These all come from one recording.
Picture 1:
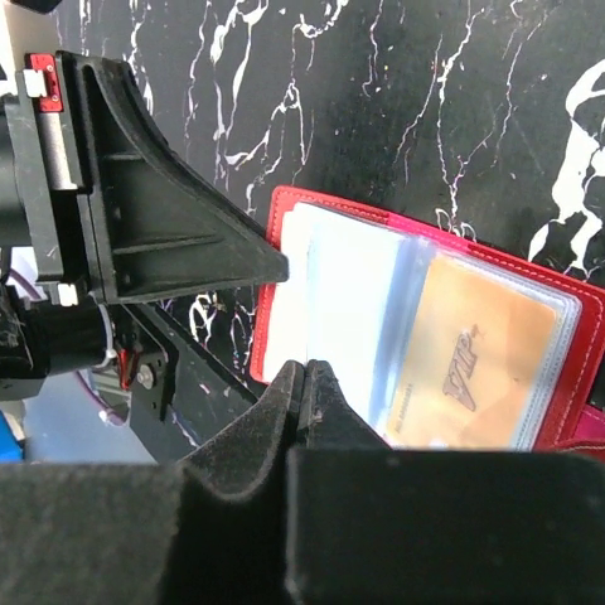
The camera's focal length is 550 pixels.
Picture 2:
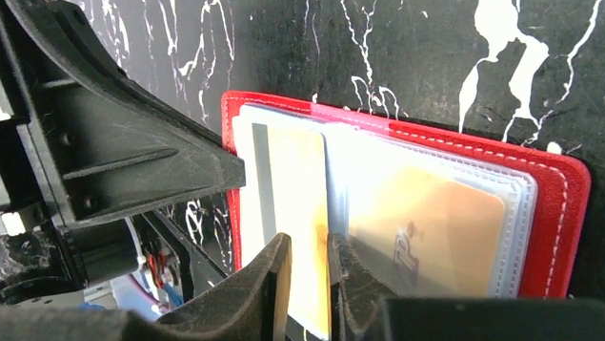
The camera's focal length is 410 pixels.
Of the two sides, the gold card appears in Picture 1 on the right.
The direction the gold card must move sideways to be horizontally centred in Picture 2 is left.
